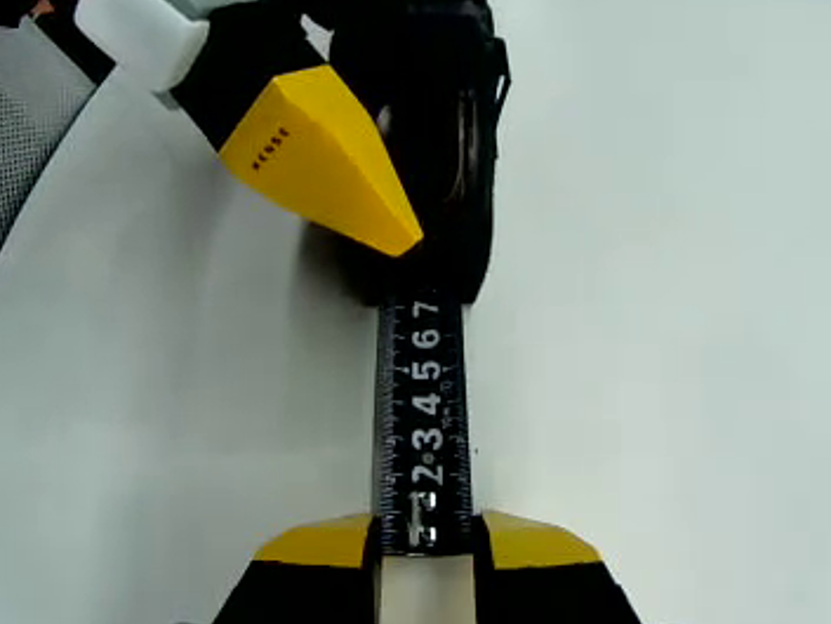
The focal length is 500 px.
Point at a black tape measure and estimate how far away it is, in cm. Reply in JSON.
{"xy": [424, 481], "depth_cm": 11.8}
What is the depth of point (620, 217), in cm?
17.7
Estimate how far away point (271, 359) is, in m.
0.155
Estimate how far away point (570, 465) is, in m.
0.132
